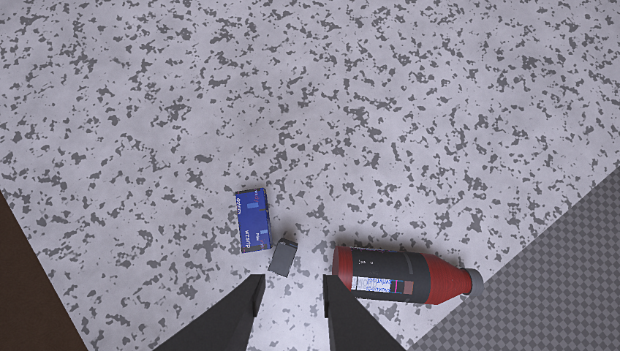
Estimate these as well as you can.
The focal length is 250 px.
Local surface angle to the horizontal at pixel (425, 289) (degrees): 14°
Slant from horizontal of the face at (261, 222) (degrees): 0°
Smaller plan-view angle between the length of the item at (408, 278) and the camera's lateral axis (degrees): 5°
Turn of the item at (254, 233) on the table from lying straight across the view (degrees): 81°
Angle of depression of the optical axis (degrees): 80°
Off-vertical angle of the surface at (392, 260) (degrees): 46°
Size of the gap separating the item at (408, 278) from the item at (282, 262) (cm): 5cm
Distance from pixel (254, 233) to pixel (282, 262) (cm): 5cm
